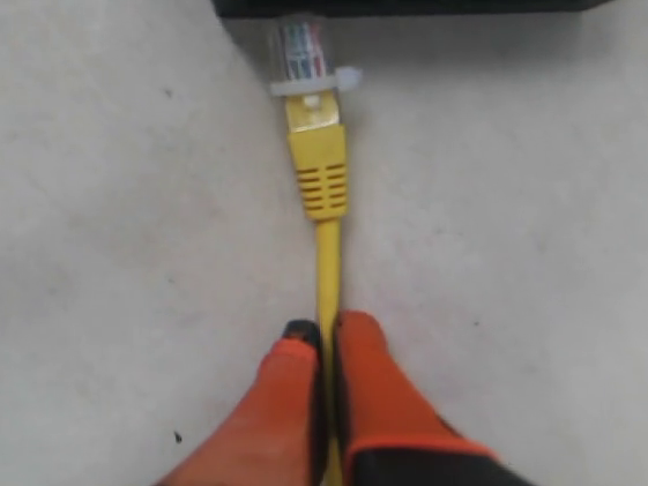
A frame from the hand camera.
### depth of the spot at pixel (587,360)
14.2 centimetres.

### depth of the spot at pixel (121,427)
13.2 centimetres.

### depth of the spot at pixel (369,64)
12.5 centimetres.

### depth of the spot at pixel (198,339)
13.1 centimetres.

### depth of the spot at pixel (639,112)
13.3 centimetres.

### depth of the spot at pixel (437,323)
13.6 centimetres.

